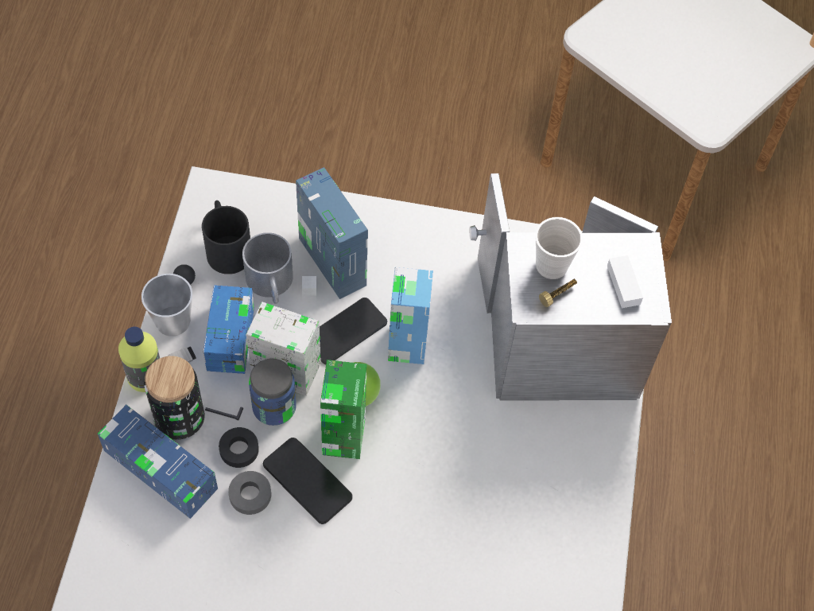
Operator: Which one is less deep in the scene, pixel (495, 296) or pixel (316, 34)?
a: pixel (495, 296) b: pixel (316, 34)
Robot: a
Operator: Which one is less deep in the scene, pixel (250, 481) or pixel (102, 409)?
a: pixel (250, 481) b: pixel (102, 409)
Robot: a
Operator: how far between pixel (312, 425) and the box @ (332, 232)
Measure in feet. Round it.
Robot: 1 ft
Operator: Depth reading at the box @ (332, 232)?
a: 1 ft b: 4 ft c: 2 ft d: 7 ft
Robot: d
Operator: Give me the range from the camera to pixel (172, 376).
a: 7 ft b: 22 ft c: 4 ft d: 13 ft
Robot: a
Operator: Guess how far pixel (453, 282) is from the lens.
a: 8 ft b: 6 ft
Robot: a
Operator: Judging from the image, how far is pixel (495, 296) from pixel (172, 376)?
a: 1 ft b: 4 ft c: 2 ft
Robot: c
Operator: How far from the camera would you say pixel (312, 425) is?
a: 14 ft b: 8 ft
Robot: b
